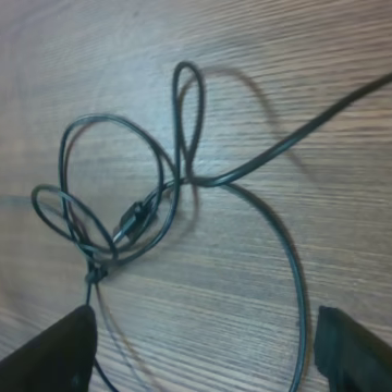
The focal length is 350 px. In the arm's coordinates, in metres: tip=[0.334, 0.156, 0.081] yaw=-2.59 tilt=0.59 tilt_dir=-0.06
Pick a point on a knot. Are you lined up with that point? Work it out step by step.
Knot: pixel (96, 272)
Where the gripper would land: (302, 248)
Error right in the image ≈ -0.149 m
Error up in the image ≈ -0.038 m
Image right, in the arm's axes = (cos(yaw), sin(yaw)) = (cos(-2.59), sin(-2.59)) = (-0.852, -0.524)
Image up, in the arm's axes = (-sin(yaw), cos(yaw)) = (0.524, -0.852)
Move = error right × image right + error up × image up = -0.149 × (-0.852, -0.524) + (-0.038) × (0.524, -0.852) = (0.107, 0.110) m
Target = tip + move = (0.334, 0.156) + (0.107, 0.110) = (0.441, 0.266) m
Distance to move = √(0.107² + 0.110²) = 0.153 m
Lined up (within 0.02 m)? 0.153 ≥ 0.02, so no
